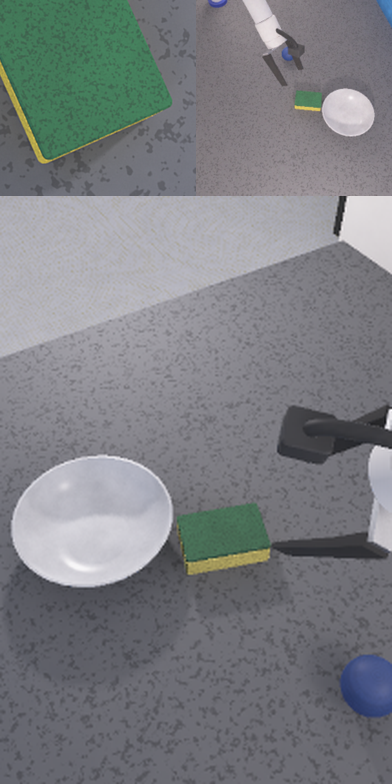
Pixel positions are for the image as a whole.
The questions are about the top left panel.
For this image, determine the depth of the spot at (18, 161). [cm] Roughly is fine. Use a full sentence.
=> The spot at (18, 161) is at a depth of 21 cm.
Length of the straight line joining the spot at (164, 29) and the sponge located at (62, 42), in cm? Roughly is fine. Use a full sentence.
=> The segment joining the spot at (164, 29) and the sponge located at (62, 42) has a length of 7 cm.
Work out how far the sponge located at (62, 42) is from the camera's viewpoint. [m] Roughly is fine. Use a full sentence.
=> The z-distance from the camera to the sponge located at (62, 42) is 0.20 m.
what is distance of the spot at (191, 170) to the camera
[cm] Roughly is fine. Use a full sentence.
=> The distance from the camera to the spot at (191, 170) is 23 cm.
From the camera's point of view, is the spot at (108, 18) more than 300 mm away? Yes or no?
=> no
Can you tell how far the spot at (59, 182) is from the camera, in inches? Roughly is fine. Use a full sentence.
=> Along the camera's viewing axis, the spot at (59, 182) is 9 in out.
